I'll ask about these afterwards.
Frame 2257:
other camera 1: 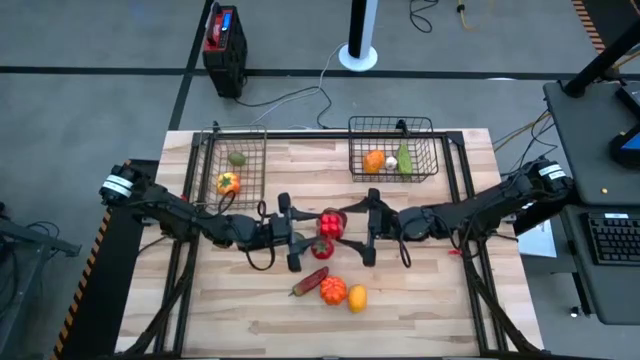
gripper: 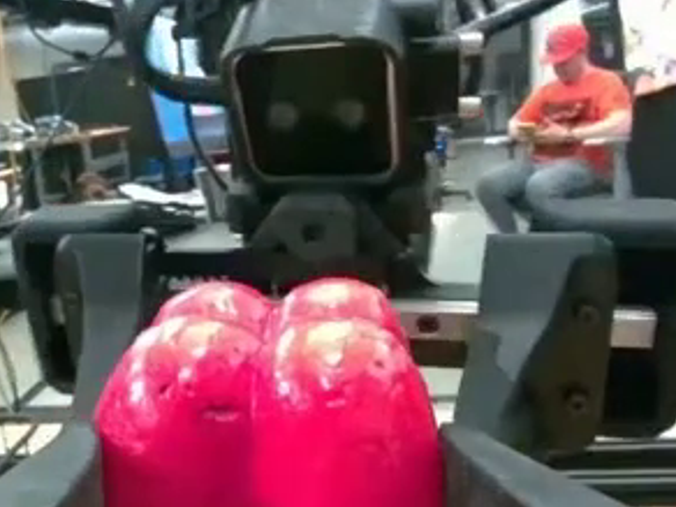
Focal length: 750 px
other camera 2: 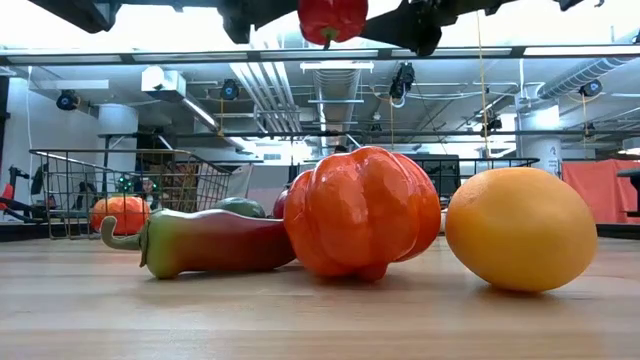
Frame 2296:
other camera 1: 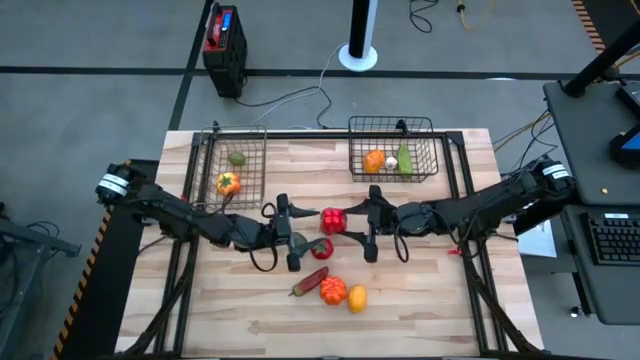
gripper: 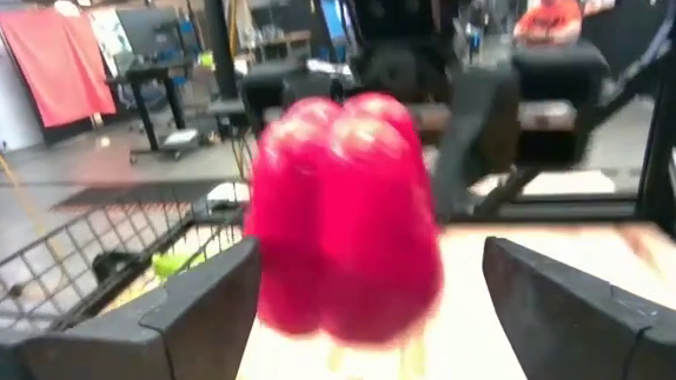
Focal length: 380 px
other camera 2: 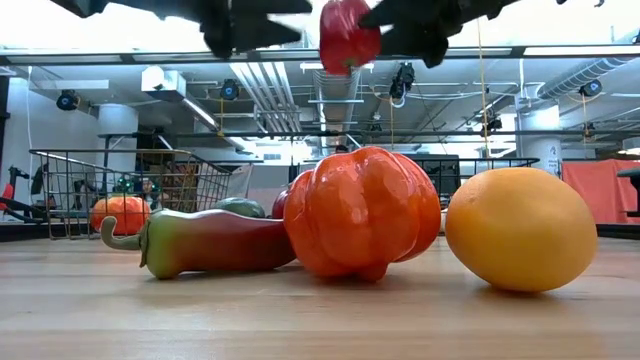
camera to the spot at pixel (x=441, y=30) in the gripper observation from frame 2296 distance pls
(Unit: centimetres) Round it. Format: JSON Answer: {"result_cm": 19}
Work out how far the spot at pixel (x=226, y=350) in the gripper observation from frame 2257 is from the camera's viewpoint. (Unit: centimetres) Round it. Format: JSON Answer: {"result_cm": 10}
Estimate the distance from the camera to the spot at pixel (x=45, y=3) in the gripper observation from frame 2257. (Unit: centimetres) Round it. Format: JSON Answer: {"result_cm": 107}
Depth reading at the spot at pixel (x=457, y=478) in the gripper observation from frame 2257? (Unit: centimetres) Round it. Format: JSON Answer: {"result_cm": 10}
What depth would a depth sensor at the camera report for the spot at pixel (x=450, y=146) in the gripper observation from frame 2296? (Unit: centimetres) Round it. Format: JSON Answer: {"result_cm": 16}
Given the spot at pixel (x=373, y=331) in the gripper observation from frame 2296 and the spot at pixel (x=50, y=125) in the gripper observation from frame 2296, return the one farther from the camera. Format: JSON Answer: {"result": "spot at pixel (x=50, y=125) in the gripper observation from frame 2296"}
